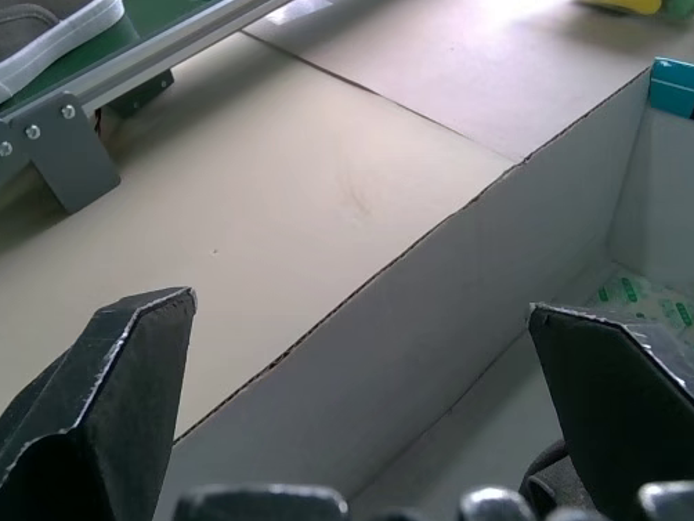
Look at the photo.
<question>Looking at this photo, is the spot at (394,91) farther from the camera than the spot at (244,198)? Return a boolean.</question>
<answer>True</answer>
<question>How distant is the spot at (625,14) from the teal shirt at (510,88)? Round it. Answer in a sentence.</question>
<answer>The camera can't see the teal shirt from here.</answer>
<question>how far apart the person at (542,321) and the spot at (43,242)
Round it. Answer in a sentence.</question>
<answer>I can't find the person in this picture.</answer>
